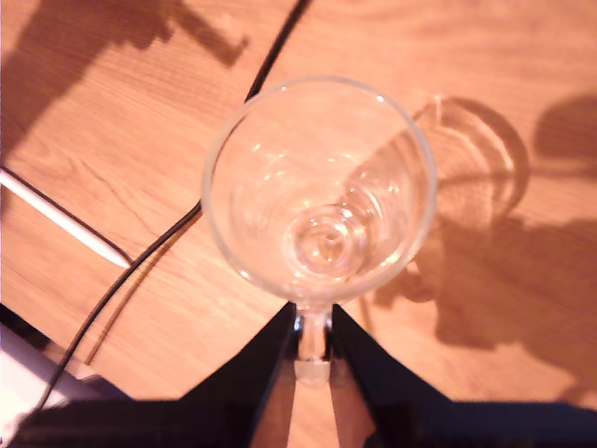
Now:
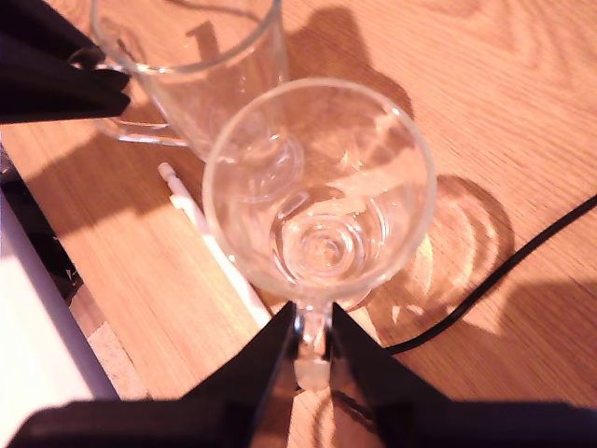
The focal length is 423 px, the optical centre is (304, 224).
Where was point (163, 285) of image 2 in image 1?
[16, 249]
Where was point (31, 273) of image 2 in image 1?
out of view
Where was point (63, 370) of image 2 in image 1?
out of view
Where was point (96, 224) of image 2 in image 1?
out of view
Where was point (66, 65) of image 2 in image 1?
out of view
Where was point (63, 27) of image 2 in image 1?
moved
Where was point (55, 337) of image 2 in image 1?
out of view
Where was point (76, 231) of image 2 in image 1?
out of view
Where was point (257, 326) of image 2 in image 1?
[93, 248]
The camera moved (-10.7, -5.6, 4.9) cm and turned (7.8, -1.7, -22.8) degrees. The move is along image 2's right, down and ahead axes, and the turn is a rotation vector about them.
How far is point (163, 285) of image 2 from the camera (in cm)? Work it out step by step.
In image 1: (16, 249)
Lens distortion: small
Without the rotation = (16, 249) rotated by (-7.8, 1.7, 22.8) degrees = (35, 195)
Shift in x = 35 − 163 = -128 px
Pixels from centre = 35 − 304 = -269 px
Depth = (focal length × move right − pixels from centre × move ahead) / shift = (423 × (-10.7) − (-269) × 4.9) / (-128) = (-4526.1 − (-1318.1)) / (-128) = -3208 / (-128) = 25.1 cm
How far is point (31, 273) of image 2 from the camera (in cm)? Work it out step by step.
In image 1: out of view, so can't triangulate
Depth by eye ≈ 28.7 cm
